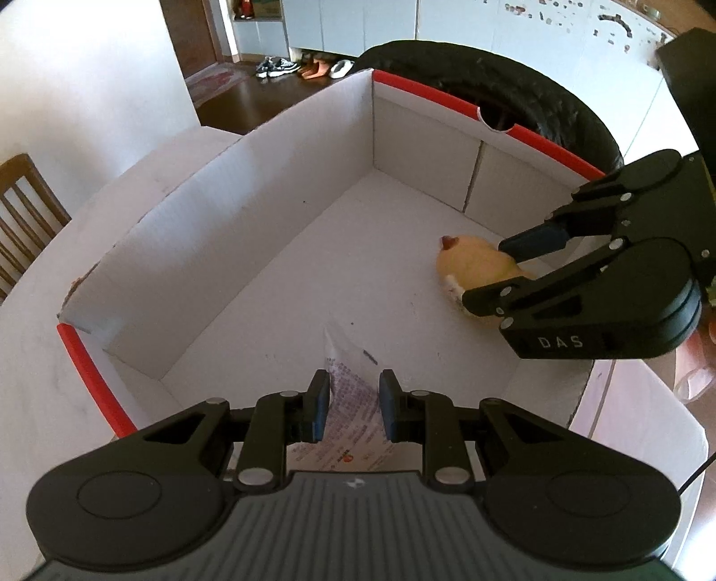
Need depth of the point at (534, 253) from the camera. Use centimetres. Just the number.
18.6
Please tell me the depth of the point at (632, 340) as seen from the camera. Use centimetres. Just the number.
7.8
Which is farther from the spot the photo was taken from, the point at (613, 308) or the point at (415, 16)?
point at (415, 16)
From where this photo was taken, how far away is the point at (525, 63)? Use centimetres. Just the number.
116.4
